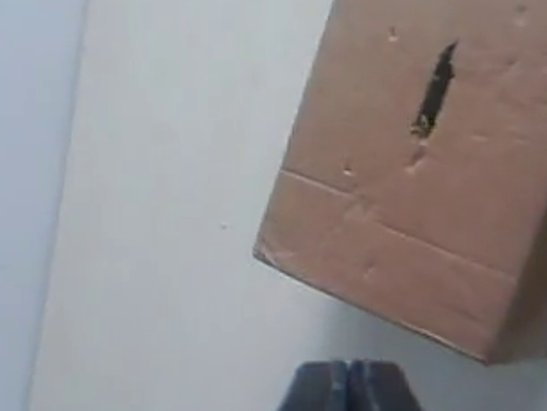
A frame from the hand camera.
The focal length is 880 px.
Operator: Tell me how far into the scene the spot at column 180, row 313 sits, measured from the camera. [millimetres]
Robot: ~598 mm
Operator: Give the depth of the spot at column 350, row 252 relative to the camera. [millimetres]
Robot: ~406 mm
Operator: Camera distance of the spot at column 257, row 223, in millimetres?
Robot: ~567 mm
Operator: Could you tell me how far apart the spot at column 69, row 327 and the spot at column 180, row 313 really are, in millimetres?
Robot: ~104 mm
